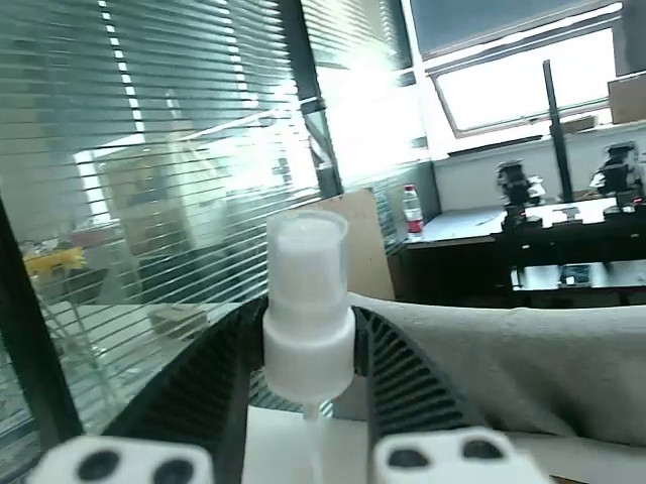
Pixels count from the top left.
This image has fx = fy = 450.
**Question:** So how far away from us is pixel 510,61 in this picture (cm)? Round it. Tell me briefly.
**Answer:** The estimated depth of pixel 510,61 from the camera is 200 centimeters.

**Question:** So how far away from us is pixel 336,147 in this picture (cm)? Round it. Tell me briefly.
**Answer:** The estimated depth of pixel 336,147 from the camera is 146 centimeters.

**Question:** So how far away from us is pixel 47,137 in this picture (cm)? Round it. Tell me briefly.
**Answer:** The estimated depth of pixel 47,137 from the camera is 71 centimeters.

**Question:** So how far away from us is pixel 434,204 in this picture (cm)? Round it. Tell me briefly.
**Answer:** The estimated depth of pixel 434,204 from the camera is 212 centimeters.

**Question:** So how far away from us is pixel 93,282 in this picture (cm)? Round it. Tell me briefly.
**Answer:** The estimated depth of pixel 93,282 from the camera is 75 centimeters.

**Question:** So how far away from us is pixel 209,70 in this picture (cm)? Round it. Tell me briefly.
**Answer:** The estimated depth of pixel 209,70 from the camera is 102 centimeters.

